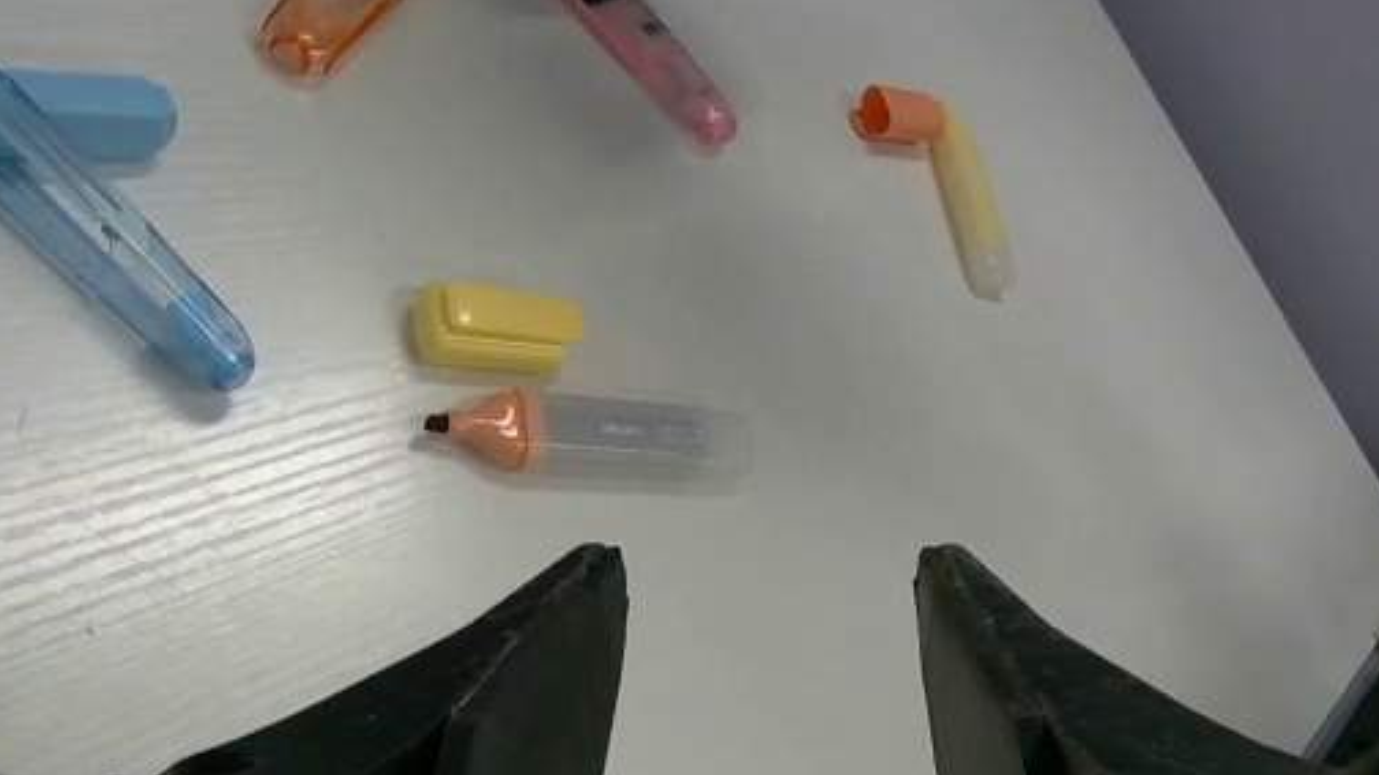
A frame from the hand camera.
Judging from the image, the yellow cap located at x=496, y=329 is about 1.9 in long.
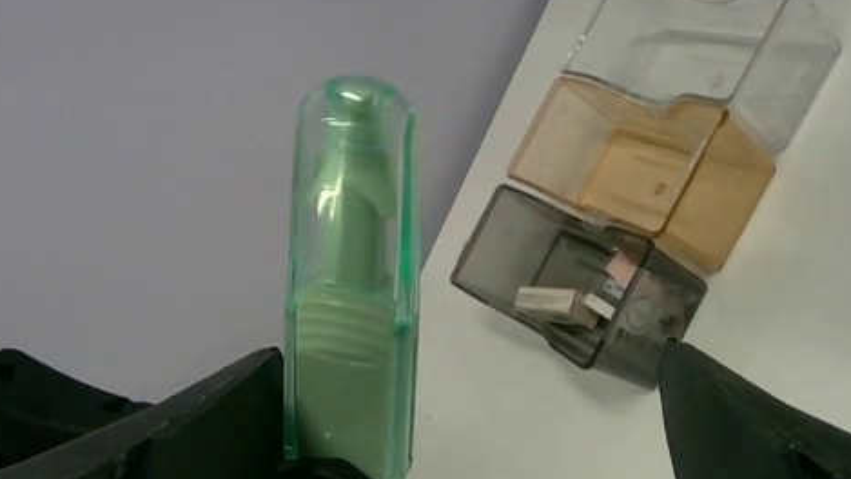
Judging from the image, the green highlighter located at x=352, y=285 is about 2.9 in long.
